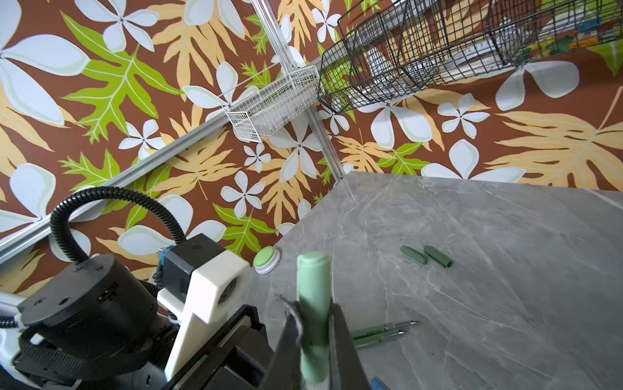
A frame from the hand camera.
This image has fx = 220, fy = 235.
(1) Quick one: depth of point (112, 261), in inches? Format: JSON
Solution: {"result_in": 6.9}
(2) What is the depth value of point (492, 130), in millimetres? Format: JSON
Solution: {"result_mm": 453}
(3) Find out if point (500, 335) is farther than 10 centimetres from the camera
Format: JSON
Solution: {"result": true}
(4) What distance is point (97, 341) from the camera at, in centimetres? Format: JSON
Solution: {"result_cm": 16.1}
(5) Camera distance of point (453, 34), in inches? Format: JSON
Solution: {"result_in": 15.5}
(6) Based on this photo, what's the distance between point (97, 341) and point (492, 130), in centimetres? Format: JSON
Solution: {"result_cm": 64.7}
